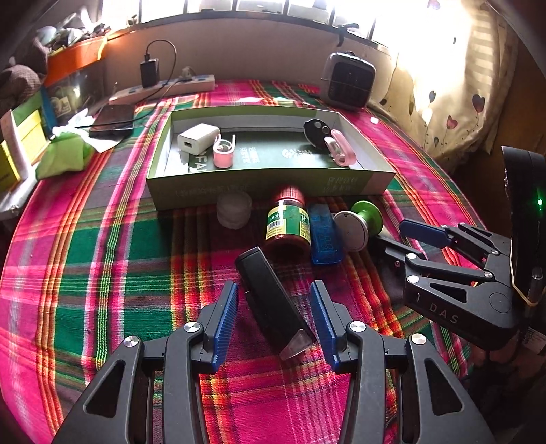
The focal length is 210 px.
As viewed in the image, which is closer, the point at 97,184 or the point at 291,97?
the point at 97,184

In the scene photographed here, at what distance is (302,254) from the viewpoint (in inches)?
5.36

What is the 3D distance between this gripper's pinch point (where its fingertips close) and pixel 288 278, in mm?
18

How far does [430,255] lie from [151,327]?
0.258 meters

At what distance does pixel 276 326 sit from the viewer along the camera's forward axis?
0.101m

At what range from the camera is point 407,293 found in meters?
0.100

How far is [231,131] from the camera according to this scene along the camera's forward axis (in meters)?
0.250

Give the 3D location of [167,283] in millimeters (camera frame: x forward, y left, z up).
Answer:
(128, 71, -35)

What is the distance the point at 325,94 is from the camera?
37.8 centimetres

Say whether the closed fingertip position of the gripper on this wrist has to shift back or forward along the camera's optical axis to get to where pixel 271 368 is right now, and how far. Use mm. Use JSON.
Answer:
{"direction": "back", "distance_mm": 24}

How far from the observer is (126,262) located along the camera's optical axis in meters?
0.130

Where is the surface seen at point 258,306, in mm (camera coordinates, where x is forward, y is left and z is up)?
(109, 7, -41)

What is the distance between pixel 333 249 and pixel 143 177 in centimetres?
19.5

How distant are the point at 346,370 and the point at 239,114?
0.922ft

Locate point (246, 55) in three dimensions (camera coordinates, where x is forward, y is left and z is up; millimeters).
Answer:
(426, 70, 490)

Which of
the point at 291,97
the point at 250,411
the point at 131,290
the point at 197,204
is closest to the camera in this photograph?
the point at 250,411

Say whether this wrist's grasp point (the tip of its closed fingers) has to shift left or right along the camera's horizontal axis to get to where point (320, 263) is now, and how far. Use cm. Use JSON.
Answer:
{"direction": "right", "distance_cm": 3.5}

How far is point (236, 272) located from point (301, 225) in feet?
0.179

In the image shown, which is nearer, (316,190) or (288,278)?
(288,278)

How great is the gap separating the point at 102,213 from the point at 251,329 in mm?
171

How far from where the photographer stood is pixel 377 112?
18.59 inches

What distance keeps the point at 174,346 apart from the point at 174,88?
0.480m

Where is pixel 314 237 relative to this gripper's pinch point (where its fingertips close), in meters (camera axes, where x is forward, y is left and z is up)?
(0.021, -0.031, 0.031)

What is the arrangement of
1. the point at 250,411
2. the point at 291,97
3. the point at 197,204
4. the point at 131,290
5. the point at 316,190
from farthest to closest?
the point at 291,97
the point at 316,190
the point at 197,204
the point at 131,290
the point at 250,411

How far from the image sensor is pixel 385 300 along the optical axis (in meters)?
0.141

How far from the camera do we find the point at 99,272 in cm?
12.0
